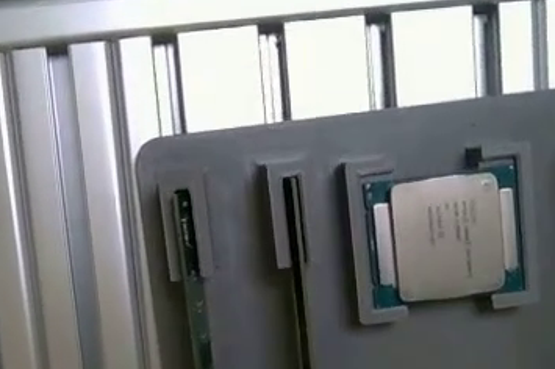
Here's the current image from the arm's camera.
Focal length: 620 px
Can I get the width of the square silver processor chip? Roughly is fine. 0.04 m
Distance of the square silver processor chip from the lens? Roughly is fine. 0.21 m
